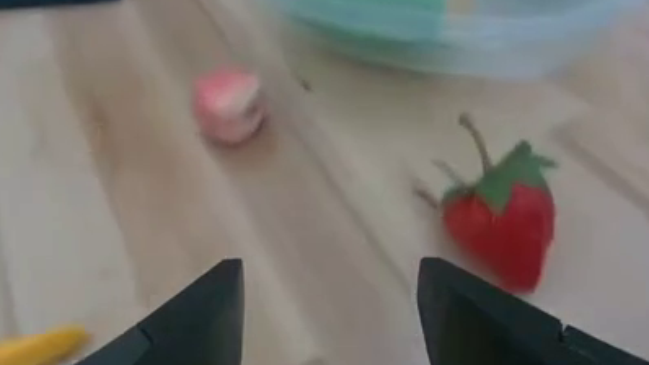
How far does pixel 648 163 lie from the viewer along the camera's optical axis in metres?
0.19

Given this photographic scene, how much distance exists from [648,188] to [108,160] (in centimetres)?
20.0

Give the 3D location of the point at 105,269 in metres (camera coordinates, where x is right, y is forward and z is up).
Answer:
(-0.079, 0.185, -0.031)

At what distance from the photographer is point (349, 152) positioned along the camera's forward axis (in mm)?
205

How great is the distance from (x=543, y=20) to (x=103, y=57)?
196 mm

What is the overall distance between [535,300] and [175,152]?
0.14 metres

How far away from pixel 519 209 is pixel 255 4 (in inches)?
6.83

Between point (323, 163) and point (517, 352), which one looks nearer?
point (517, 352)

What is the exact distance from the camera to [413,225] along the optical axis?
0.18 m

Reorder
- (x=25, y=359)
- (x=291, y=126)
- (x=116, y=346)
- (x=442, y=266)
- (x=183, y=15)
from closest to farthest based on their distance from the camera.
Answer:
1. (x=116, y=346)
2. (x=442, y=266)
3. (x=25, y=359)
4. (x=291, y=126)
5. (x=183, y=15)

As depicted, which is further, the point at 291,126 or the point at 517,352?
the point at 291,126

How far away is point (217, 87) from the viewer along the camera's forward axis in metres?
0.20

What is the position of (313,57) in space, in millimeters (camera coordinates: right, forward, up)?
(-5, 237, 56)

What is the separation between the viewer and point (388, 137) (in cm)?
20.7

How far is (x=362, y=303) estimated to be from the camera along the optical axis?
0.555 ft

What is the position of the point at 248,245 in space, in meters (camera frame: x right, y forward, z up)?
(-0.027, 0.186, -0.022)

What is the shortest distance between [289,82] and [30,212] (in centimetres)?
12.0

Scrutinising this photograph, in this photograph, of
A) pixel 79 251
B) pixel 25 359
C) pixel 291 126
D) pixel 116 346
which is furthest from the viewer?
pixel 291 126

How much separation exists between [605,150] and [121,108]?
195 millimetres

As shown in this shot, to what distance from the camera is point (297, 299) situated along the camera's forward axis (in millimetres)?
172

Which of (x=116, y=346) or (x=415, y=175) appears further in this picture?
(x=415, y=175)

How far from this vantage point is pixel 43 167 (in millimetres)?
216

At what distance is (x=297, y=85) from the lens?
22.8 cm
